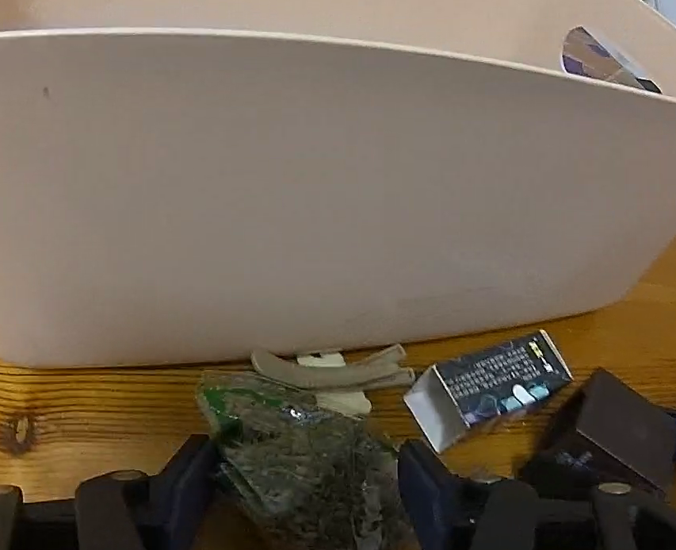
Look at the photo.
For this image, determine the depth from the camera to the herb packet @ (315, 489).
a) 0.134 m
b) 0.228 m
a
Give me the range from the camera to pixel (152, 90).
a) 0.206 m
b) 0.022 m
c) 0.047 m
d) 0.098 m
d
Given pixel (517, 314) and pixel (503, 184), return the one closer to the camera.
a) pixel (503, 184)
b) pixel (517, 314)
a
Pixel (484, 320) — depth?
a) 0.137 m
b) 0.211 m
b
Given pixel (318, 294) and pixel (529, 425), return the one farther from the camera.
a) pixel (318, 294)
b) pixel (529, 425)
b
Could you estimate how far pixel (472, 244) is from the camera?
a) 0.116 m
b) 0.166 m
b
